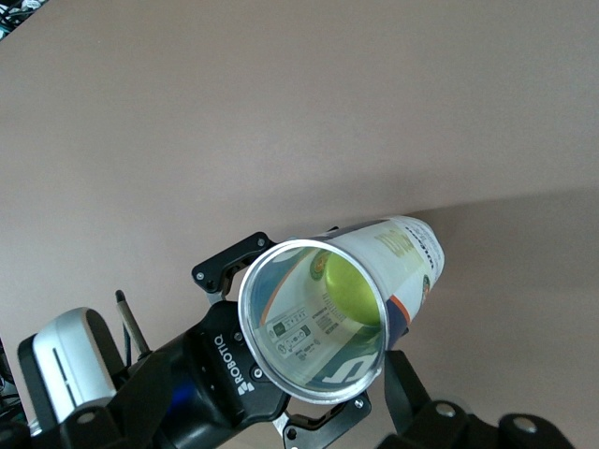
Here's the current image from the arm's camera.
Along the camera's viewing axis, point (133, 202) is 0.56m out.
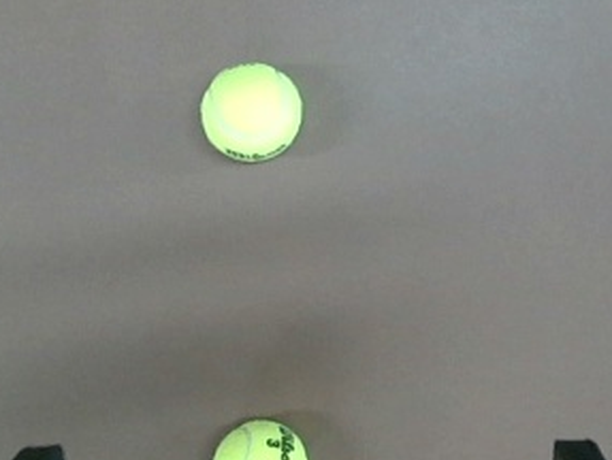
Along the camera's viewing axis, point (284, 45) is 0.59m out.
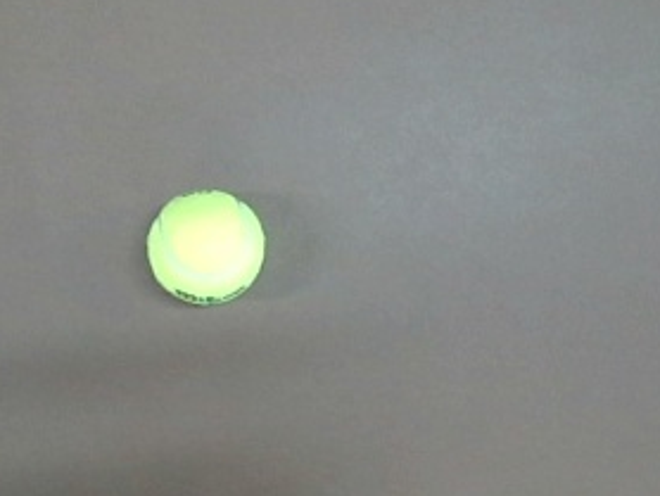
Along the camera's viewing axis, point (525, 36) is 0.58m out.
